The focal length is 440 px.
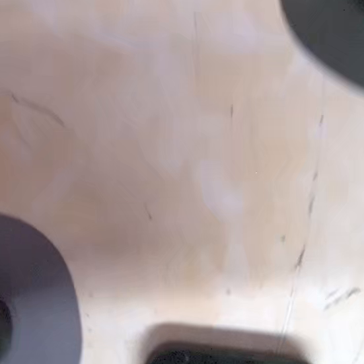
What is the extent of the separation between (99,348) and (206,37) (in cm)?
12.2

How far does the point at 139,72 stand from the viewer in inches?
7.22

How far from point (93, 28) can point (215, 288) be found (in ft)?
0.349

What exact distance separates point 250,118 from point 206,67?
0.084ft

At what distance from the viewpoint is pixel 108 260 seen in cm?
17.6

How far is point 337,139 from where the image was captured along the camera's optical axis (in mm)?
185

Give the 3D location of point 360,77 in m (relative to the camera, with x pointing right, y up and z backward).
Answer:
(0.072, 0.038, -0.187)

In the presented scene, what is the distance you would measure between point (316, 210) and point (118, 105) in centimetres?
8.9

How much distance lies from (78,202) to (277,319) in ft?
0.299

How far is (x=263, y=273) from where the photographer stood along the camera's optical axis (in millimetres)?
178

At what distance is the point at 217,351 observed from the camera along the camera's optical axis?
173 mm

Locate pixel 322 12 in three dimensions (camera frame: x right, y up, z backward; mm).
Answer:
(55, 61, -188)

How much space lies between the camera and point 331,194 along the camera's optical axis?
183mm

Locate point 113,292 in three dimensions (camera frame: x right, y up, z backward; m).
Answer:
(-0.027, -0.042, -0.175)

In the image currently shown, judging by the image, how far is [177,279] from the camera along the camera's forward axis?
17.6 centimetres

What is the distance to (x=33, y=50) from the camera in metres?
0.182

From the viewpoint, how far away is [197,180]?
181 mm

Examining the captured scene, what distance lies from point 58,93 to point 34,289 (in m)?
0.072
